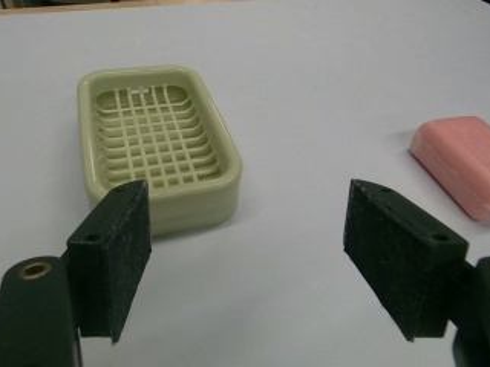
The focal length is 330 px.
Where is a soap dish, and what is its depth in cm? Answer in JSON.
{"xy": [155, 144], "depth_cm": 20.7}
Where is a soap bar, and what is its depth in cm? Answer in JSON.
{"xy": [486, 164], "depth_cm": 21.0}
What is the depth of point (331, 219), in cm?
20.6
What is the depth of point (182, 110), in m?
0.239
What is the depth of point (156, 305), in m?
0.161
